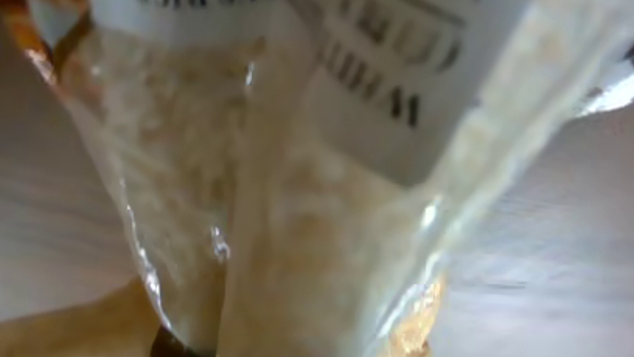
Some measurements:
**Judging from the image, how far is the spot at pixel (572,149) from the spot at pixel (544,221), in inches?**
1.3 in.

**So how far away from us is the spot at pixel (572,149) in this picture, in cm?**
21.0 cm.

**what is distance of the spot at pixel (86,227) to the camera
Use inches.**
7.4 in.

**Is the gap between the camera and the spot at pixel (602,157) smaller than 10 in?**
Yes.

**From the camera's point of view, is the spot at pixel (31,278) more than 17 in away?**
No.

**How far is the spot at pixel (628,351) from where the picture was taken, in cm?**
27.7 cm.

